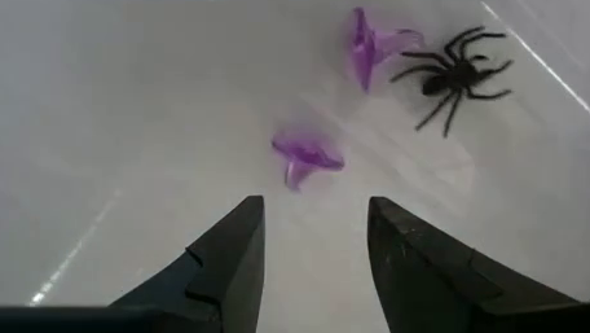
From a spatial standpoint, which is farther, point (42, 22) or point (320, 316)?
point (320, 316)

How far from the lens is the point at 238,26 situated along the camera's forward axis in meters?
0.121

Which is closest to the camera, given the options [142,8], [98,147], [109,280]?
[142,8]

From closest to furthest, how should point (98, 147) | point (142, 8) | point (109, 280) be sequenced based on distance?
point (142, 8) < point (98, 147) < point (109, 280)

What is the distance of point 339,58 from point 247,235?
0.219 feet

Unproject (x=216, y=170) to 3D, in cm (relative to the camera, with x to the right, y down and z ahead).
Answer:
(-2.7, 0.1, 14.5)

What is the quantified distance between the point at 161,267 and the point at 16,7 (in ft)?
0.335

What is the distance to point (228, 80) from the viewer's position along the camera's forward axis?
12.9 cm

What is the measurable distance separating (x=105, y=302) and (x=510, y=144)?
0.166 m

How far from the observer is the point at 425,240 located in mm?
82

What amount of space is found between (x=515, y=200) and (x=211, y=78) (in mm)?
112

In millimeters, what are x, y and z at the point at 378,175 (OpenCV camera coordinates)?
(28, 3, 146)

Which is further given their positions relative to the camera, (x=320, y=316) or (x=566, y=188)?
(x=320, y=316)

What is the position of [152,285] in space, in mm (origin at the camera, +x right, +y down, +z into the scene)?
(-22, 18, 64)

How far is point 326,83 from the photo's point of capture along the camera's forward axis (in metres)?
0.130

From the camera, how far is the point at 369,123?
0.448 ft

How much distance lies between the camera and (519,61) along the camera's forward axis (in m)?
0.127

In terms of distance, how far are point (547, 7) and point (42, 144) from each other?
0.533ft

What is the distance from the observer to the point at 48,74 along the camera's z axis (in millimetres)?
128

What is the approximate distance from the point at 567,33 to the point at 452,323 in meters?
0.099

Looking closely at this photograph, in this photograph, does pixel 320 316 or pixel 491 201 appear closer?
pixel 491 201

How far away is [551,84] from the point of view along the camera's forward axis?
0.428ft

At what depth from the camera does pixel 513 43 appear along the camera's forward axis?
0.407 ft
